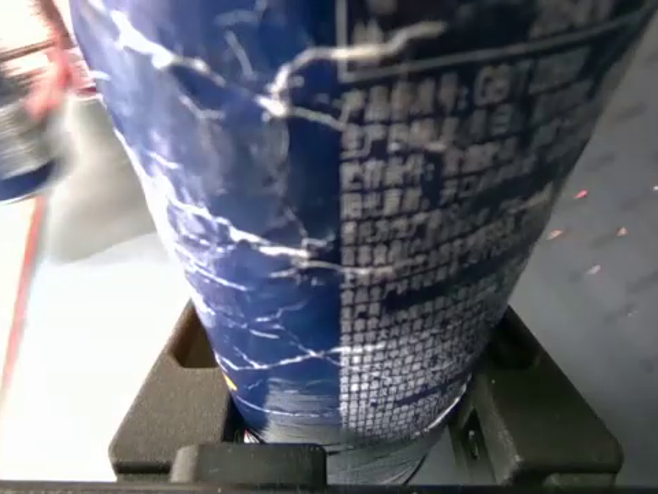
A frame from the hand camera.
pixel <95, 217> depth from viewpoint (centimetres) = 30.3
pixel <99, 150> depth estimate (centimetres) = 35.1
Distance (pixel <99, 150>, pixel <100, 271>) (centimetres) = 12.8
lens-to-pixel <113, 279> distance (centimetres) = 26.8
